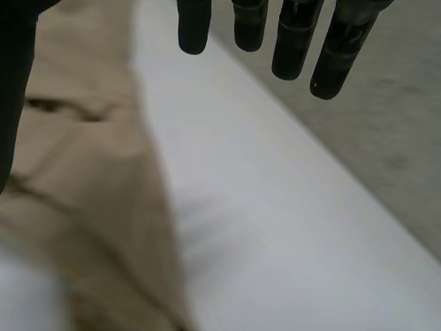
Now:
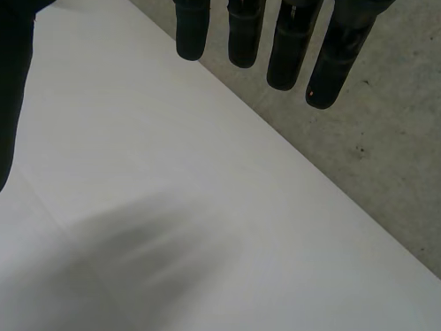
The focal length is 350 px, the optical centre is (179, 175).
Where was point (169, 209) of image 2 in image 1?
[193, 211]
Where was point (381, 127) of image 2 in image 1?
[424, 137]
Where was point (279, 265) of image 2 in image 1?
[300, 273]
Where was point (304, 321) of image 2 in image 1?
out of view
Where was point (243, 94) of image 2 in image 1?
[281, 96]
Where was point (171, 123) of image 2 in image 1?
[204, 125]
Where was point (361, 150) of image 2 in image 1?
[401, 160]
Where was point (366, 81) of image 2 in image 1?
[411, 89]
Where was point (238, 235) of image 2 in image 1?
[260, 241]
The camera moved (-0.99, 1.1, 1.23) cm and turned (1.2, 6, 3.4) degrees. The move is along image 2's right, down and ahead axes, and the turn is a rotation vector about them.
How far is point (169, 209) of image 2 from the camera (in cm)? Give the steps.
Match in image 1: (193, 211)
Lens distortion: small
Corrected for the turn = (193, 211) rotated by (-1.2, -6, -3.4) degrees = (159, 219)
Disparity in x = 159 - 169 = -10 px
Pixels from centre = 159 - 179 = -20 px
Depth = (focal length * move right - pixels from centre * move ahead) / disparity = (350 * (-0.99) - (-20) * 1.23) / (-10) = (-346.5 - (-24.6)) / (-10) = -321.9 / (-10) = 32.2 cm
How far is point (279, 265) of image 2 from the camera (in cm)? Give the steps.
Match in image 1: (300, 273)
Lens distortion: small
Corrected for the turn = (300, 273) rotated by (-1.2, -6, -3.4) degrees = (266, 272)
Disparity in x = 266 - 279 = -13 px
Pixels from centre = 266 - 179 = 87 px
Depth = (focal length * move right - pixels from centre * move ahead) / disparity = (350 * (-0.99) - 87 * 1.23) / (-13) = (-346.5 - 107.01) / (-13) = -453.51 / (-13) = 34.9 cm
